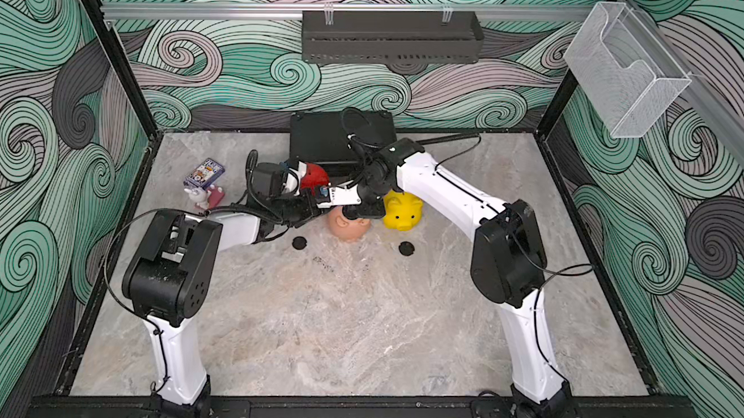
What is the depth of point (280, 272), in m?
0.952
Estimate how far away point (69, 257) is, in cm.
89.4
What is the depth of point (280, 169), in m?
0.821
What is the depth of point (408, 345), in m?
0.844
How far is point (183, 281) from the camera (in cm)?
51.4
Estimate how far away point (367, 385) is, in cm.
79.5
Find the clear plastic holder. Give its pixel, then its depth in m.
(612, 60), 0.841 m
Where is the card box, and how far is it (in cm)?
(204, 175), 110.5 cm
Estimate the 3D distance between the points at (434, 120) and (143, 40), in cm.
84.2
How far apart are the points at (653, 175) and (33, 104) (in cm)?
125.9
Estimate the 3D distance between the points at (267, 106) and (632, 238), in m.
0.975
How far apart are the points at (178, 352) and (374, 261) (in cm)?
50.7
